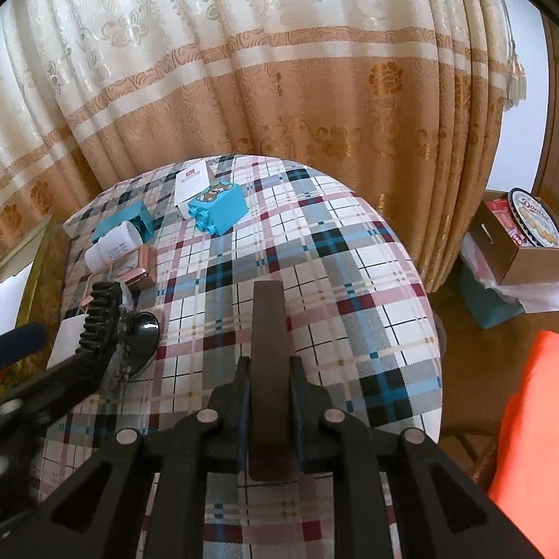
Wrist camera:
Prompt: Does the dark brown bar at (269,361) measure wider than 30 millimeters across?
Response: No

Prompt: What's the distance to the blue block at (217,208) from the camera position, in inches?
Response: About 8 inches

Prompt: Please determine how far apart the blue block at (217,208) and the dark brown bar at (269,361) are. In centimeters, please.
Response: About 15 centimeters

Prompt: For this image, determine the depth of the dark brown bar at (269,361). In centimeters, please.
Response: About 11 centimeters

